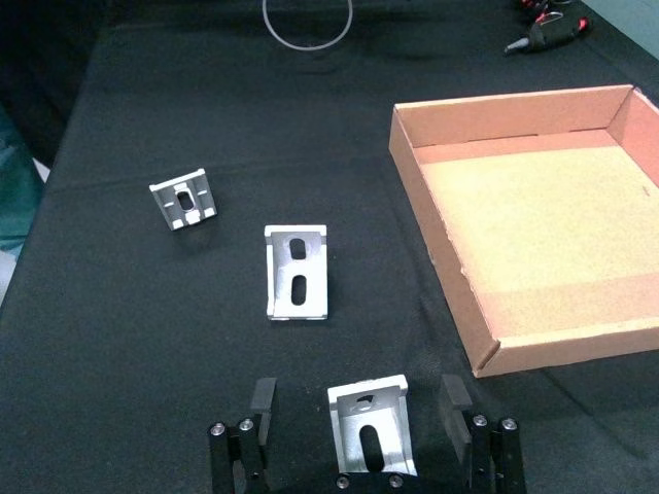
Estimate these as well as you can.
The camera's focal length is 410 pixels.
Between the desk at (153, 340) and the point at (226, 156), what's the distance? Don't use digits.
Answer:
sixteen centimetres
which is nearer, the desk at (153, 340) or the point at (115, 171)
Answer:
the desk at (153, 340)
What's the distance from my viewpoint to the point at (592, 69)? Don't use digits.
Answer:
forty-two centimetres
